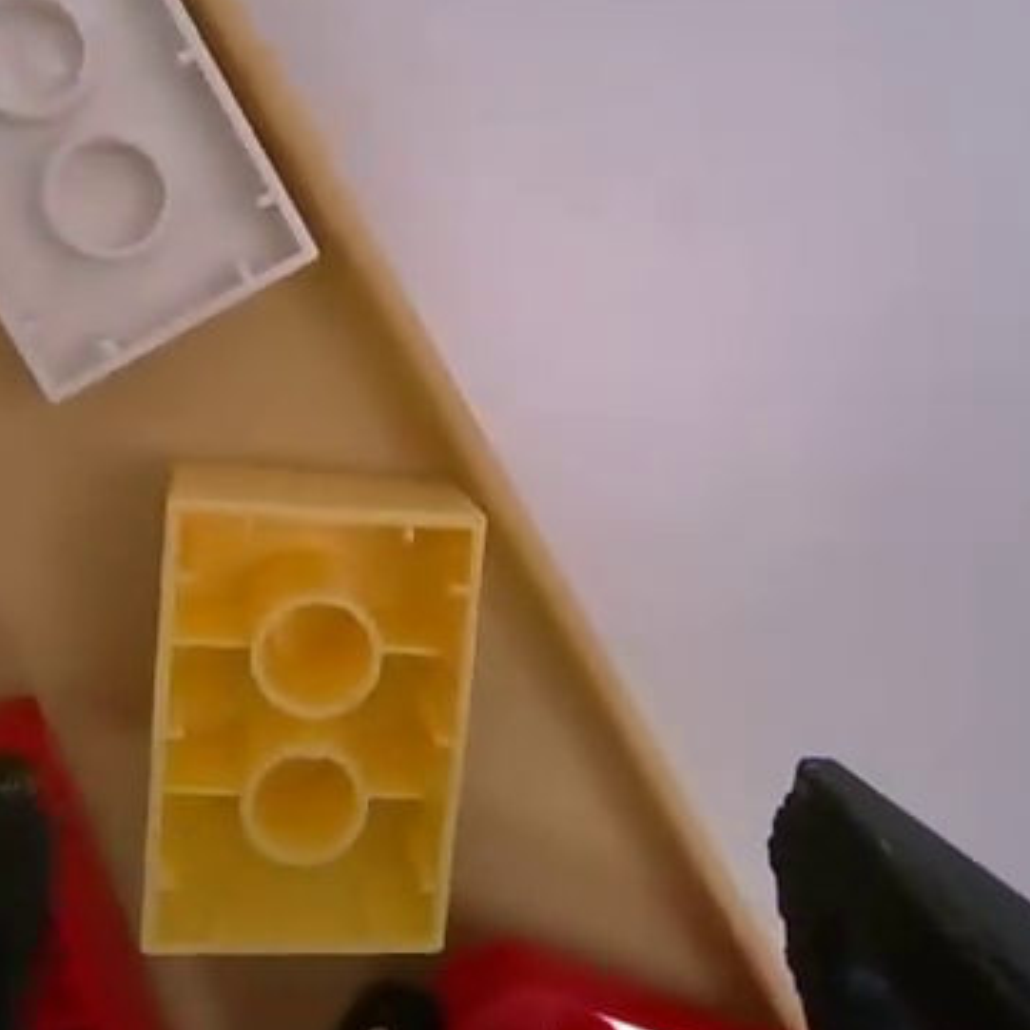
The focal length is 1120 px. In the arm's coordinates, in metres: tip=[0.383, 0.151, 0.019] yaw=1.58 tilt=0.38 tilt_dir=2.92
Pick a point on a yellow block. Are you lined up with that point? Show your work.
Yellow block: pixel (309, 709)
Going straight down, the gripper lands at: (392, 734)
Gap right in the picture ≈ -0.009 m
Gap up in the picture ≈ 0.004 m
Picture right, in the arm's axes = (cos(yaw), sin(yaw)) = (cos(1.58), sin(1.58)) = (-0.009, 1.000)
Picture up, in the arm's axes = (-sin(yaw), cos(yaw)) = (-1.000, -0.009)
Move = gap right × picture right + gap up × picture up = -0.009 × (-0.009, 1.000) + 0.004 × (-1.000, -0.009) = (-0.004, -0.009) m
Goal = tip + move = (0.383, 0.151) + (-0.004, -0.009) = (0.379, 0.142) m
Length of the move = √((-0.004)² + (-0.009)²) = 0.010 m
Lined up (within 0.02 m)? 0.010 < 0.02, so yes
